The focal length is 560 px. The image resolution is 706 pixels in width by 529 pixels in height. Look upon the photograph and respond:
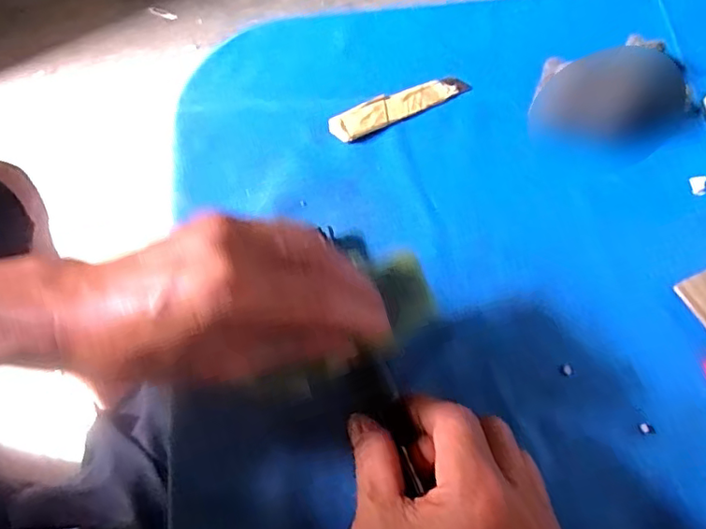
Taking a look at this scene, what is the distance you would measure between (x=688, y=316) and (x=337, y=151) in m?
0.24

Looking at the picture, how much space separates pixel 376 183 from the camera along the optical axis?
0.39 m

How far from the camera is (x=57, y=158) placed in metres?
1.33

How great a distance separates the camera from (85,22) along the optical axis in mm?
1305

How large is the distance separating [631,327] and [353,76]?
254mm

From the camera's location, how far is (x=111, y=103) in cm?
130.5

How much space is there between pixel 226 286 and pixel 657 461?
0.819ft

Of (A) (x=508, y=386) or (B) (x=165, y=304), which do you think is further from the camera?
(A) (x=508, y=386)

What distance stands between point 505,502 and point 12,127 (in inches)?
56.29

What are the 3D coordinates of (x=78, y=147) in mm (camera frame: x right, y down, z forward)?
(-674, -288, 1335)

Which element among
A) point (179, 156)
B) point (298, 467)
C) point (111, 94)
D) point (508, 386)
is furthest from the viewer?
point (111, 94)

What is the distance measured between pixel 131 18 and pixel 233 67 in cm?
111.0

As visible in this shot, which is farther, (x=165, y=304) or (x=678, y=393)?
(x=678, y=393)

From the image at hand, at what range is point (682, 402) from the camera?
0.32 metres

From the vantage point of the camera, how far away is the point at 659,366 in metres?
0.33

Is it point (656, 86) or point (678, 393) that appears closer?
point (678, 393)

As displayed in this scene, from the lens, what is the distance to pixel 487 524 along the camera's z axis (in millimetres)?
227

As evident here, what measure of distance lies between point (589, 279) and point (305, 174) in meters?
0.20

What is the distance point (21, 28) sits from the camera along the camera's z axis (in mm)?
1276

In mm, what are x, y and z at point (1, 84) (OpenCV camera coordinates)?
(-803, -411, 1234)

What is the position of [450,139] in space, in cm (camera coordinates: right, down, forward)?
(6.9, -8.9, 40.6)

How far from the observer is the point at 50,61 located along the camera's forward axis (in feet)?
4.07

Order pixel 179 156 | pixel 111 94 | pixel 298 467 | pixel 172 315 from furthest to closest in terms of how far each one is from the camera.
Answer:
pixel 111 94 > pixel 179 156 > pixel 298 467 > pixel 172 315
